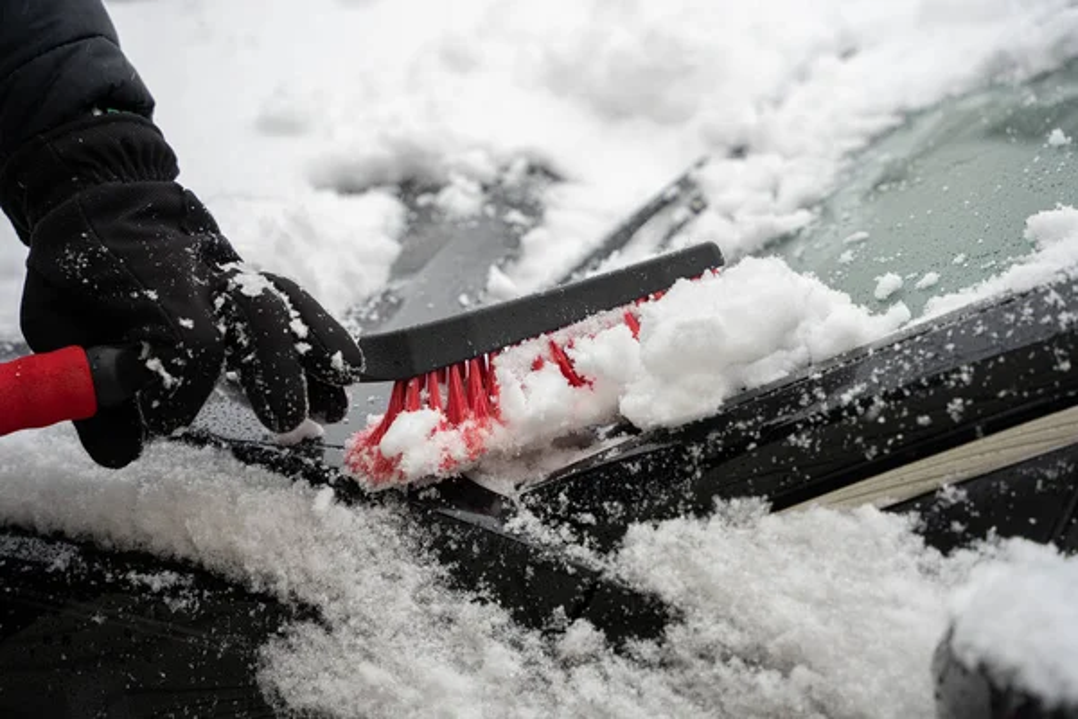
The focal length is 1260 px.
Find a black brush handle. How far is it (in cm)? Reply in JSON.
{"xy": [525, 315], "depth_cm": 74.7}
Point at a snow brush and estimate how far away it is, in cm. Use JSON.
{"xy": [475, 351], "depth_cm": 73.9}
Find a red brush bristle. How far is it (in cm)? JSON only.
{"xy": [460, 403], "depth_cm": 72.3}
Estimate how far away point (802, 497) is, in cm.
63.3
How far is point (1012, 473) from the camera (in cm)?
60.4
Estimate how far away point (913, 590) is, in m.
0.604
